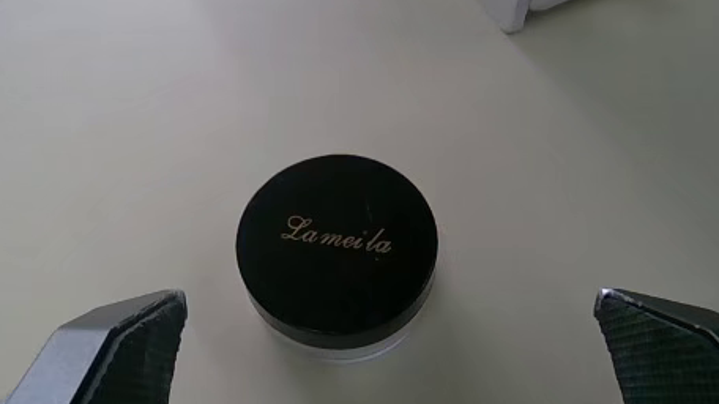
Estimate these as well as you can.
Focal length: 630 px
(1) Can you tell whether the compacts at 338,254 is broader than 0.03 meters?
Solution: yes
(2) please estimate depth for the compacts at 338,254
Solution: around 15.3 centimeters
